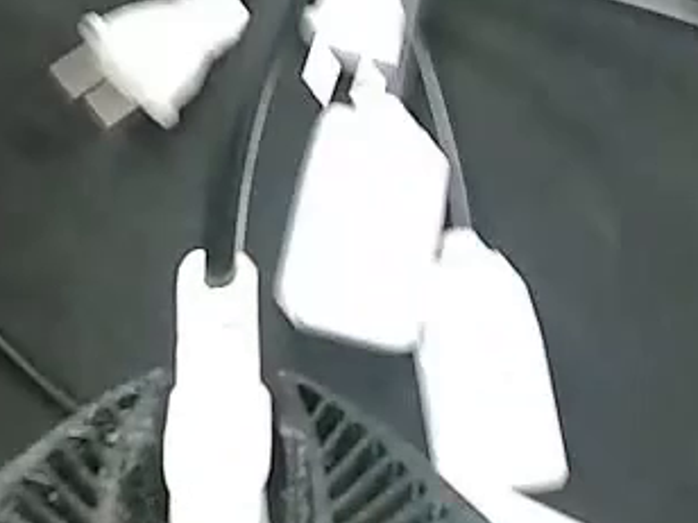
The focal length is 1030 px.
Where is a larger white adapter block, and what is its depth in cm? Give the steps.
Pixel: (368, 216)
Edge pixels: (342, 337), (393, 98)
Size in the image = sqrt((393 - 342)^2 + (337 - 98)^2) = 244 px
True size ≈ 5.9 cm
Distance from the camera = focal length * true size / size in the image = 1030 * 5.9 / 244 = 24.9 cm
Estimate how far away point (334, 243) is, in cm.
24.0
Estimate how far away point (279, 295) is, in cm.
25.3
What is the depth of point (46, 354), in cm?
24.4
